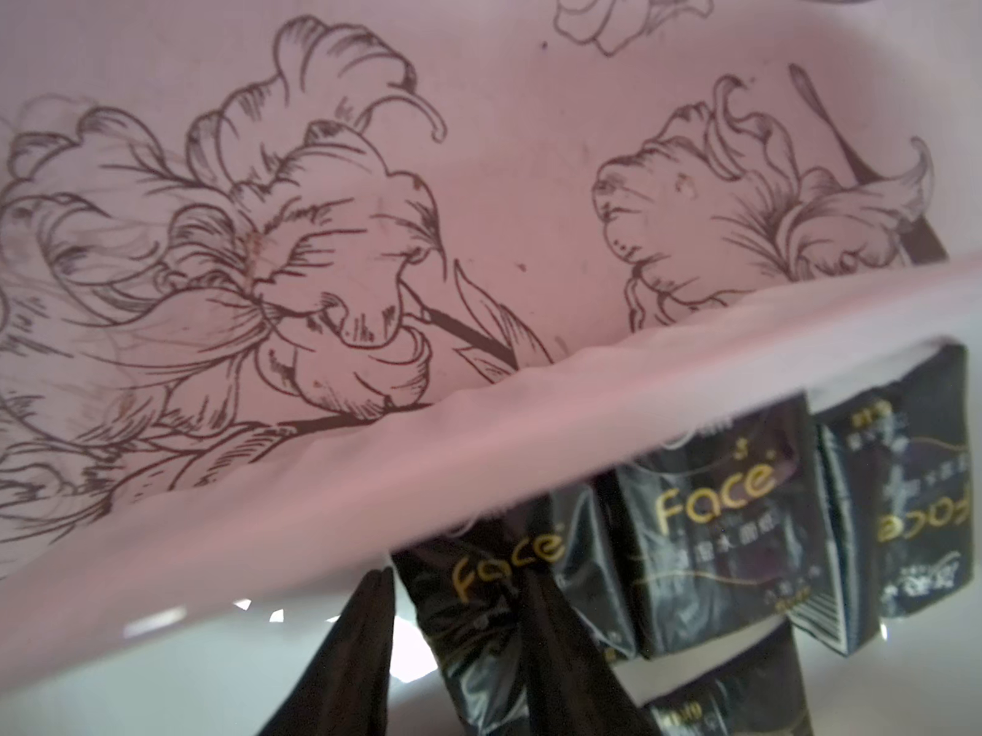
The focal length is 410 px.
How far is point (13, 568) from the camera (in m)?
0.085
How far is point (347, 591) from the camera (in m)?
0.098
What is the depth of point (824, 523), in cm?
9.3
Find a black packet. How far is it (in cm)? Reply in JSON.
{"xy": [718, 530], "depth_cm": 8.7}
